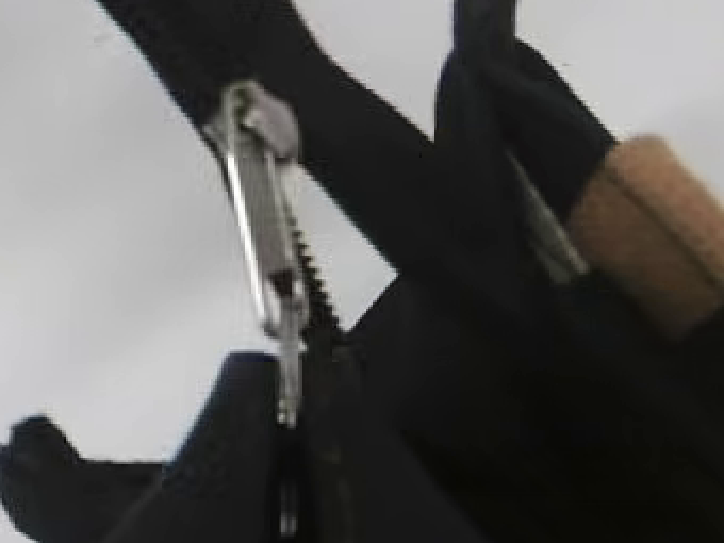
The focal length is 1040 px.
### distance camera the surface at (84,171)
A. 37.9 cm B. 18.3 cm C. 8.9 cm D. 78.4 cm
A. 37.9 cm

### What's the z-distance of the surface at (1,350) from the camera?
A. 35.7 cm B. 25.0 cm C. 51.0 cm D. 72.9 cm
A. 35.7 cm

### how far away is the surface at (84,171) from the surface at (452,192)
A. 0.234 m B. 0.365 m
A. 0.234 m

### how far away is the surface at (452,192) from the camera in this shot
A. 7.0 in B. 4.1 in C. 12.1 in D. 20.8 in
A. 7.0 in

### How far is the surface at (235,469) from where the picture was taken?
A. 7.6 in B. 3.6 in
B. 3.6 in

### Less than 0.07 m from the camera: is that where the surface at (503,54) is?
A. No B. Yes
A. No

